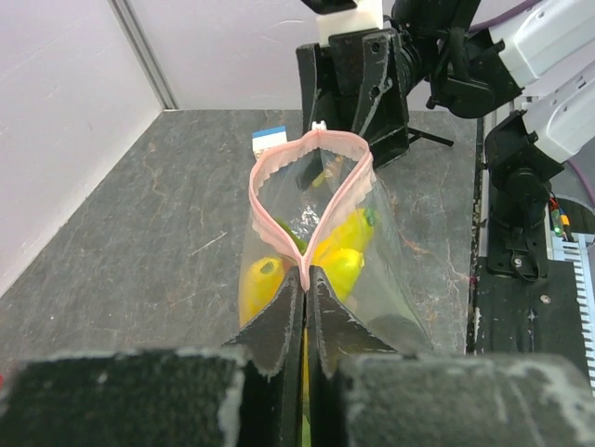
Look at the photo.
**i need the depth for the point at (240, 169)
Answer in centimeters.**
75.6

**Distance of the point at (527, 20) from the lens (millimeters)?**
355

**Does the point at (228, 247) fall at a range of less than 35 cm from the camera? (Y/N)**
N

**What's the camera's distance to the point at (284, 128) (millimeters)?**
756

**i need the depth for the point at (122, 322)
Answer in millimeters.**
574

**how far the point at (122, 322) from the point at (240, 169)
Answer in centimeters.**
33.4

